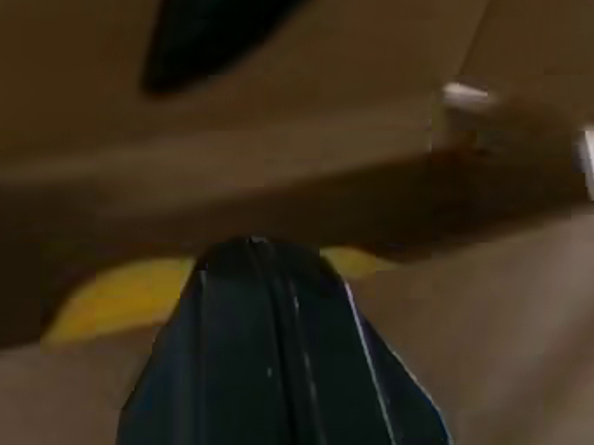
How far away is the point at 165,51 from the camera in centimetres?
13.7

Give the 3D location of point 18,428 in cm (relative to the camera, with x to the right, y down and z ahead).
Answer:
(-3.6, 2.7, 8.6)

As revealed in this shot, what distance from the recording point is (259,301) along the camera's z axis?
7.1 cm

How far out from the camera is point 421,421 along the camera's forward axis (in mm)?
64

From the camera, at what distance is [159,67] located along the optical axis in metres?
0.138

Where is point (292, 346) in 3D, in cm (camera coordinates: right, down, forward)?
(-0.1, 1.2, 6.6)

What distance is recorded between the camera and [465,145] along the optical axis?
0.671 feet

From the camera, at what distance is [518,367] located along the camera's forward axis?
4.23 inches

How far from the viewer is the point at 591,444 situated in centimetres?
10.2

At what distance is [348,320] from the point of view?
0.071 metres

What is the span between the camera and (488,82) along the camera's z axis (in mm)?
191

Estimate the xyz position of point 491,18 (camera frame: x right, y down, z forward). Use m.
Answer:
(0.049, -0.052, 0.181)
